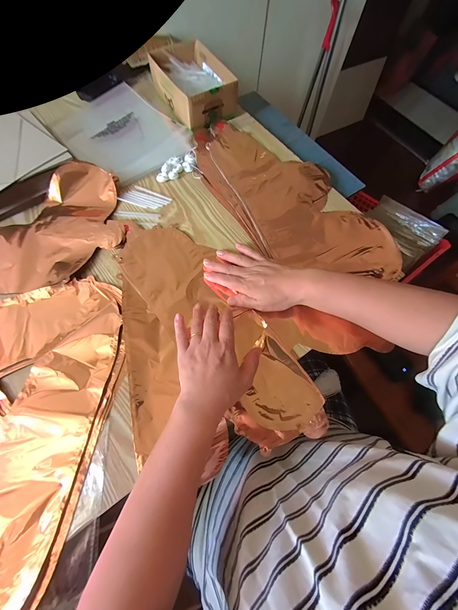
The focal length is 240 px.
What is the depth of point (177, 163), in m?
0.47
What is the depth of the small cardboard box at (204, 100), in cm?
55.2
